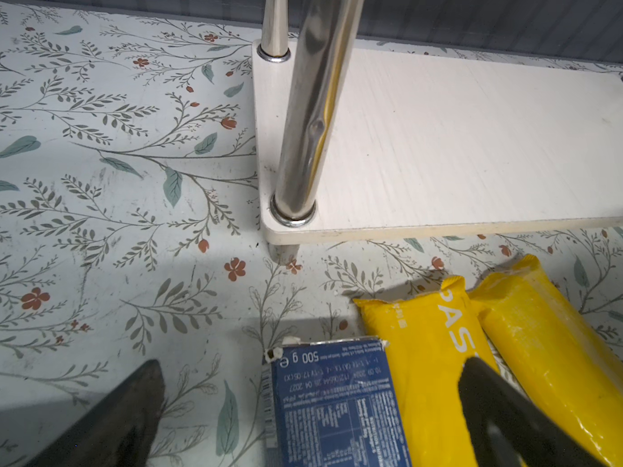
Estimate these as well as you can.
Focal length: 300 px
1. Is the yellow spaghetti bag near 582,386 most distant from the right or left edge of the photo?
left
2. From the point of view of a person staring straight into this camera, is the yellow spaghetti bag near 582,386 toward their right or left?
left
